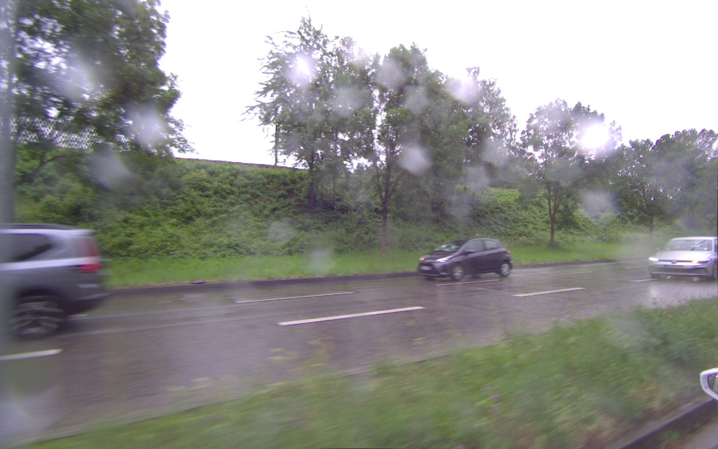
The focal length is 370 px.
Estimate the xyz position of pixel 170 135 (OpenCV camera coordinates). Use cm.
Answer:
(-1171, -538, 2252)

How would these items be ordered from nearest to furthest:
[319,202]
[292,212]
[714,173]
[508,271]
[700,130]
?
1. [508,271]
2. [292,212]
3. [319,202]
4. [714,173]
5. [700,130]

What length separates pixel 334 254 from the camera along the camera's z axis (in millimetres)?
17976

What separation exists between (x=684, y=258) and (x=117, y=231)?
1666cm

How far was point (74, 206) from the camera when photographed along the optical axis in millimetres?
17787

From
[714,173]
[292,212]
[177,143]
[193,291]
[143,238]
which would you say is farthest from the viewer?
[714,173]

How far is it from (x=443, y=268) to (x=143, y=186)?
1115 cm

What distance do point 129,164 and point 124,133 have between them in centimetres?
179

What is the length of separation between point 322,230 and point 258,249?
5512 millimetres

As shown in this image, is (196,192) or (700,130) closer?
(196,192)

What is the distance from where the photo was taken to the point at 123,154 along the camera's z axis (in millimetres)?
13704

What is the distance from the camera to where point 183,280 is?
11.3m

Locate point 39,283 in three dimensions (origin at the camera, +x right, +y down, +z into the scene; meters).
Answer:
(-4.72, 0.80, 5.40)

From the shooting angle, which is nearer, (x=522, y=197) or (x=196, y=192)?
(x=196, y=192)

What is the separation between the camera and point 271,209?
77.8 ft

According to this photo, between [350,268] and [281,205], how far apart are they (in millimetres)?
11693

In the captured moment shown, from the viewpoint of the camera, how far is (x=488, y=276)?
1327 centimetres

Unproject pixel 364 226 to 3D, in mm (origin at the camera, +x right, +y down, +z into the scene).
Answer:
(186, -58, 23843)

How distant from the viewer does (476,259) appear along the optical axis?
13.6 metres

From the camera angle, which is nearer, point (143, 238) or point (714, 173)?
point (143, 238)

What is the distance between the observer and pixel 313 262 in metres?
14.6

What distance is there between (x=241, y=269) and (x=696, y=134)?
211ft

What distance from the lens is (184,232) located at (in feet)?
57.7
